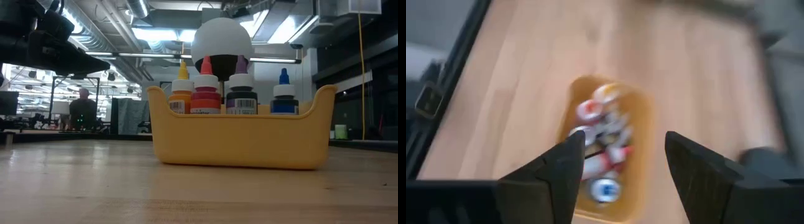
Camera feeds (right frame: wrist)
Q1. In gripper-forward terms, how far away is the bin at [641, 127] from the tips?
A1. 0.223 m

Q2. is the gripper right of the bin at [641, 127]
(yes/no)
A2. no

